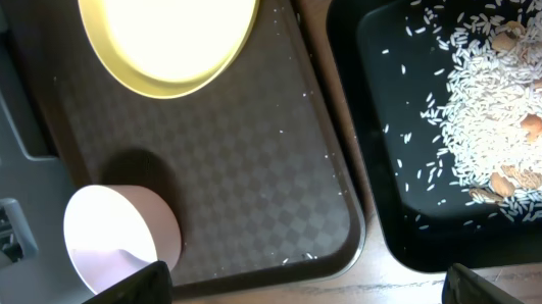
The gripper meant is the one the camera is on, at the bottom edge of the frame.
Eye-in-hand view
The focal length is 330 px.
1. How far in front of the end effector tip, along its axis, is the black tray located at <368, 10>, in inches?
7.1
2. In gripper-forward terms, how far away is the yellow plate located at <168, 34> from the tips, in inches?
9.5
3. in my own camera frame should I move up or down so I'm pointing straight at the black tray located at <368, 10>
up
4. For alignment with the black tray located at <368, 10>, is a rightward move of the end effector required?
Yes.
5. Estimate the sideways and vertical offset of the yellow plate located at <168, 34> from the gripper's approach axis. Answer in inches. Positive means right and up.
[-4.7, 2.4]
